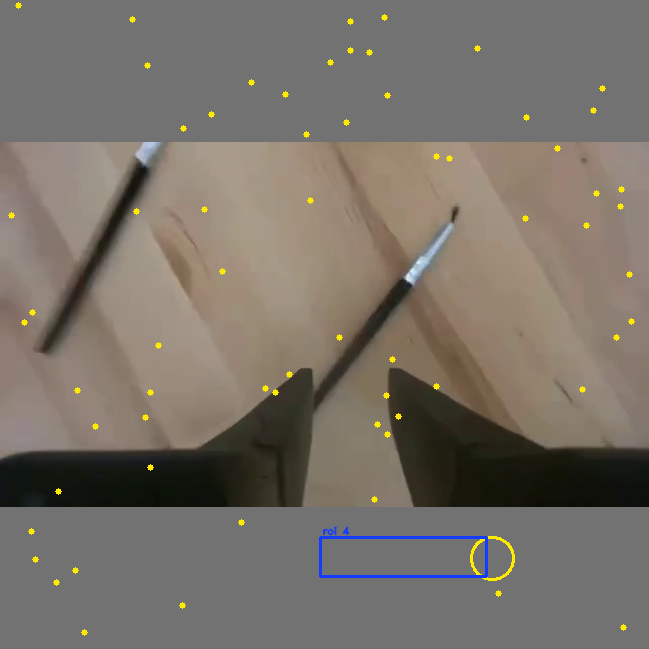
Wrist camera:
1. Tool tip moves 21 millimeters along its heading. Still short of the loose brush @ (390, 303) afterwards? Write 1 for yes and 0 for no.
1
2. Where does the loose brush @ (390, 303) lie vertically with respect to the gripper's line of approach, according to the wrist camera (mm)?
15 millimeters up
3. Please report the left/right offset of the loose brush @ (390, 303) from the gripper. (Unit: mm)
19 millimeters right
